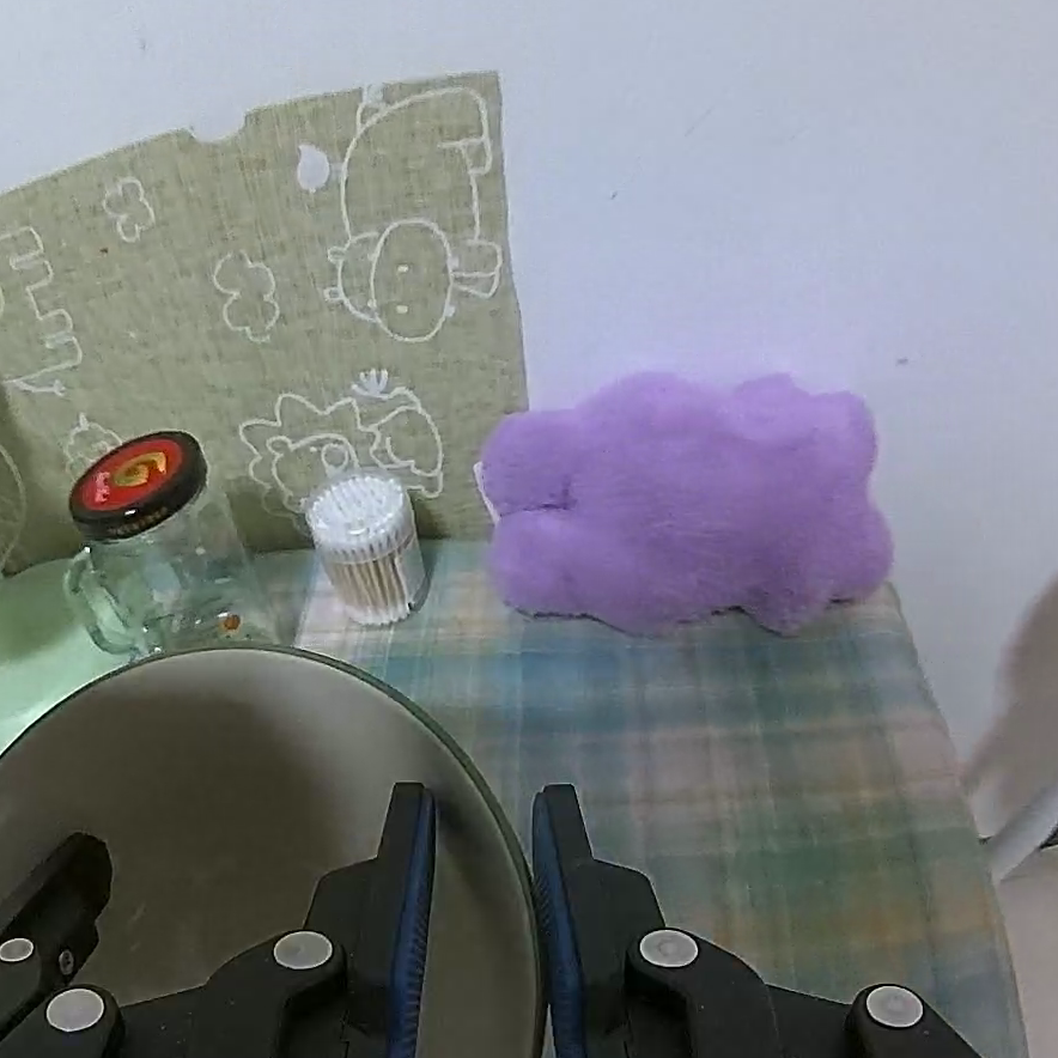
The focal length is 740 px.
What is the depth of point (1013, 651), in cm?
54.2
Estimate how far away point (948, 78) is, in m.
0.234
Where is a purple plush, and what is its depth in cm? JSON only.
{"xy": [687, 508], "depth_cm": 34.6}
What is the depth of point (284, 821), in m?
0.139
